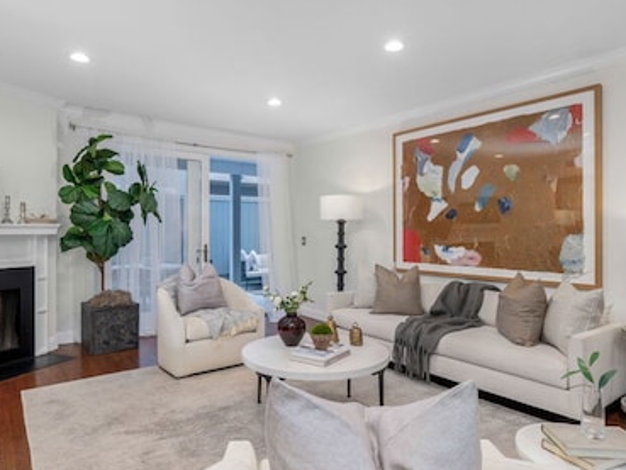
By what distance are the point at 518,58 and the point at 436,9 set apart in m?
1.11

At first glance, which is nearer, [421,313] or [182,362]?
[182,362]

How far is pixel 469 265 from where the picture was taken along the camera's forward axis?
424 centimetres

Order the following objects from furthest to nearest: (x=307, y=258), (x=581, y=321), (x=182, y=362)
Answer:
(x=307, y=258) > (x=182, y=362) > (x=581, y=321)

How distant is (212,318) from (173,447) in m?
1.42

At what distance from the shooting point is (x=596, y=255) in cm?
339

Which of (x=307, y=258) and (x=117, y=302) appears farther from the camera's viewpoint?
(x=307, y=258)

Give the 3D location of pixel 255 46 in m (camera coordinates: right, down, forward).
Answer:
(-0.42, -1.34, 3.18)

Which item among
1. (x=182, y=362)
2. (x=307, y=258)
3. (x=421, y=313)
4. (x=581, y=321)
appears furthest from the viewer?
(x=307, y=258)

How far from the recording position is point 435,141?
14.9 feet

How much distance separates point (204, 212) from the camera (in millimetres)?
5640

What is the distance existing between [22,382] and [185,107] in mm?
2995

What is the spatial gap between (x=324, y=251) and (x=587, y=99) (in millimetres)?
3397

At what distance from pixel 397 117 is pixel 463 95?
34.1 inches

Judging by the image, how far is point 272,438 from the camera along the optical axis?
3.34ft

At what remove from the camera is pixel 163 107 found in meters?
4.65

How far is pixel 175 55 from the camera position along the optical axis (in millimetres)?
3297

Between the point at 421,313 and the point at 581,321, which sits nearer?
the point at 581,321

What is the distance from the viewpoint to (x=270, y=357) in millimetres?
2856

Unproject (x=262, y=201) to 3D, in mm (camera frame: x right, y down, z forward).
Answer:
(-732, -460, 6169)

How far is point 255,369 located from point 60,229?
3057 mm

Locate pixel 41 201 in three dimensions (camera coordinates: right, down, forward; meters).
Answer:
(-2.71, -0.33, 4.28)

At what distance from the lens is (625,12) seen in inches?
108
